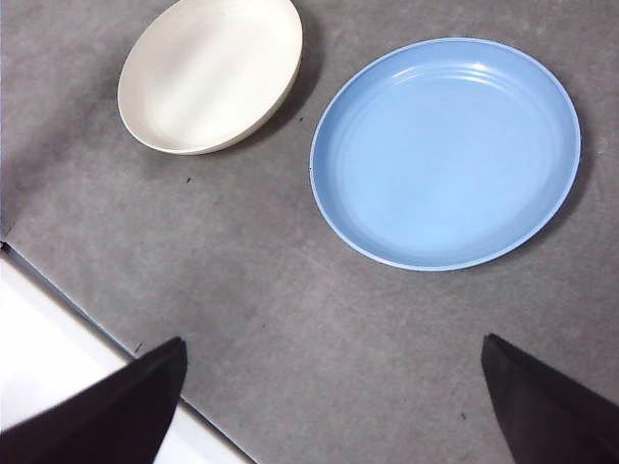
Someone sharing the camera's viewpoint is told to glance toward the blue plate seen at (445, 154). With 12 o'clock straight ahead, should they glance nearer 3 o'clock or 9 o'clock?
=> 3 o'clock
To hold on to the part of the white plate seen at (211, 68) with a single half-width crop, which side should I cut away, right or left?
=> Right
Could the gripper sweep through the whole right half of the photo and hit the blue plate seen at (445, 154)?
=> Yes
